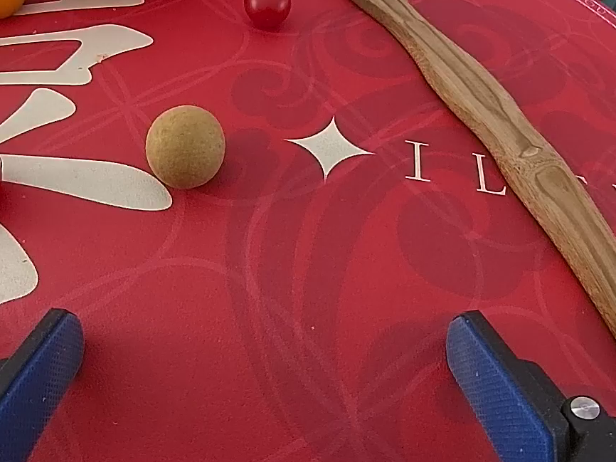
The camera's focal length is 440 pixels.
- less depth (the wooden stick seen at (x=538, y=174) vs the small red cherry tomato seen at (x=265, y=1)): the wooden stick
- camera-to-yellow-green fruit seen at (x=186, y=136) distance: 13 centimetres
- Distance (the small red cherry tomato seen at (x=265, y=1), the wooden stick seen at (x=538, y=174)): 13 centimetres
